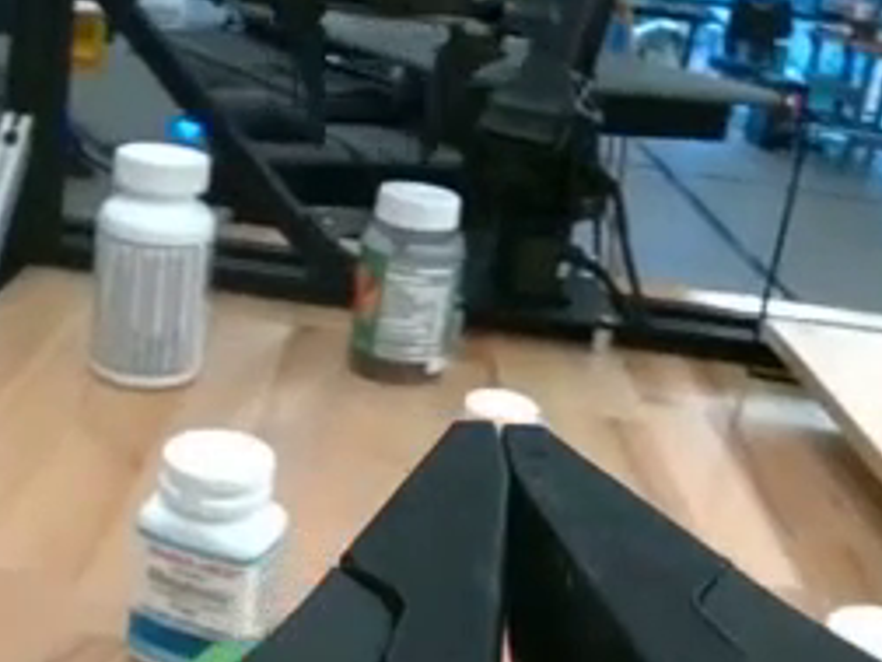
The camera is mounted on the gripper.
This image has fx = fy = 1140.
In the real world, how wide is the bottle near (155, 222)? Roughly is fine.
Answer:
6 cm.
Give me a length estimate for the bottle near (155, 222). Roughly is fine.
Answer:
13 cm.
